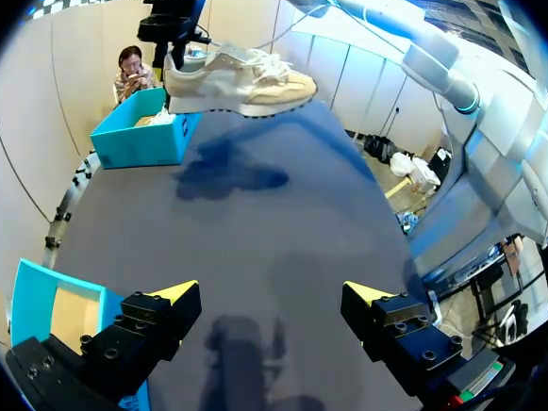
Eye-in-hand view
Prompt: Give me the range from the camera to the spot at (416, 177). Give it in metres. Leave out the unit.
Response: 1.970

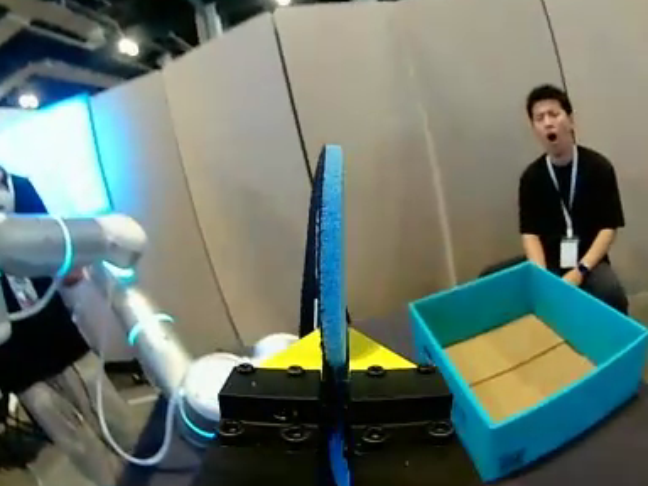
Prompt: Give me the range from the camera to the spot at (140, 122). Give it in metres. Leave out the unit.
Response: 1.749

